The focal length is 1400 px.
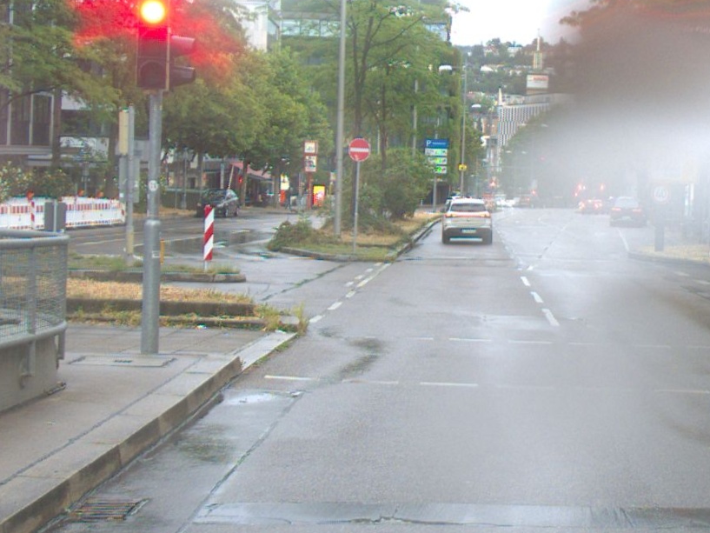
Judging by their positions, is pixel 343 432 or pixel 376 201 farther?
pixel 376 201

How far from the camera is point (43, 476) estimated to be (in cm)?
752

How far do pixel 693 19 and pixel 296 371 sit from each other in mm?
32694

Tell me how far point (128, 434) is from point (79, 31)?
55957 millimetres

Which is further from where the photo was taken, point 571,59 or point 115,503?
point 571,59

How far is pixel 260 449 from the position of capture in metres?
9.07

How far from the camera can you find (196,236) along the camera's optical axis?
27.9 meters

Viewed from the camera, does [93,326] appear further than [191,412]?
Yes

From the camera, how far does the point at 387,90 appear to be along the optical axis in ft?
192

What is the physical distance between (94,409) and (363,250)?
30.5 metres

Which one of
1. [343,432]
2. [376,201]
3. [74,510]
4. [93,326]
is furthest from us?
[376,201]

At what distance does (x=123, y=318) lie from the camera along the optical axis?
16948mm

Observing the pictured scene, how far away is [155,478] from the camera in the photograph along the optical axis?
8.17 metres

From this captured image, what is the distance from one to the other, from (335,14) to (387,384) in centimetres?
3865

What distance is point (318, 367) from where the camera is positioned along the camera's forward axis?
13664 millimetres

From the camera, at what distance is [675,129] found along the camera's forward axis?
4094 cm

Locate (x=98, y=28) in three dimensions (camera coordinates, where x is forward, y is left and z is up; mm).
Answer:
(62843, 11200, 9998)

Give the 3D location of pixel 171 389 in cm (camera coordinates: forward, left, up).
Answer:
(1077, 136, -87)

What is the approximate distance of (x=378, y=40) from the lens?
5828 cm

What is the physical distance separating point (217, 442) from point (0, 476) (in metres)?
2.21

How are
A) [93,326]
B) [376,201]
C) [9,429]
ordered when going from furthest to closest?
[376,201]
[93,326]
[9,429]

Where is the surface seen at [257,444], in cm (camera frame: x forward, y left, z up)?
(937, 63, -111)

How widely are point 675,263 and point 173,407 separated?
97.9 ft
